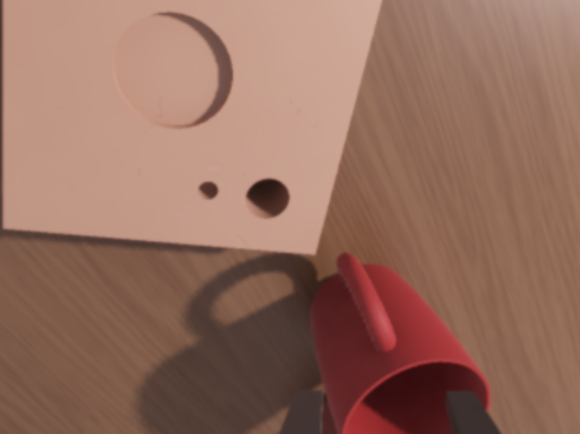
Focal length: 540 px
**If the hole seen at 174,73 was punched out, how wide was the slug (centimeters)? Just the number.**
4.0

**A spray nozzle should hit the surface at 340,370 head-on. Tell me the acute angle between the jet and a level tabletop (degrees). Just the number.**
1

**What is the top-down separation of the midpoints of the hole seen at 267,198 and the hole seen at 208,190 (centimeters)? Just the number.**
2.4

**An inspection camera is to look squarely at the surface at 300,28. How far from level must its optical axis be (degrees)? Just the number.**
90

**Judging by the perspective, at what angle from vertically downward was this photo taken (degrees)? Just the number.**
29

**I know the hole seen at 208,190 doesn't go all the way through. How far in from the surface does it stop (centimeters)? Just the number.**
0.7

